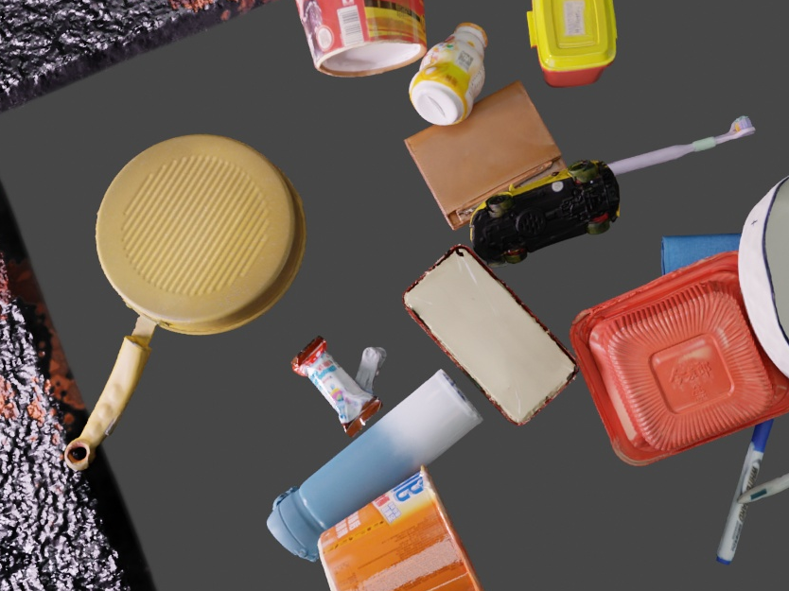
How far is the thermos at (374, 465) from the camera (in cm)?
81.6
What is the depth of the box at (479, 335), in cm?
81.7
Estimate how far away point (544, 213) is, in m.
0.816
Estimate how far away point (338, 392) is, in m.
0.822
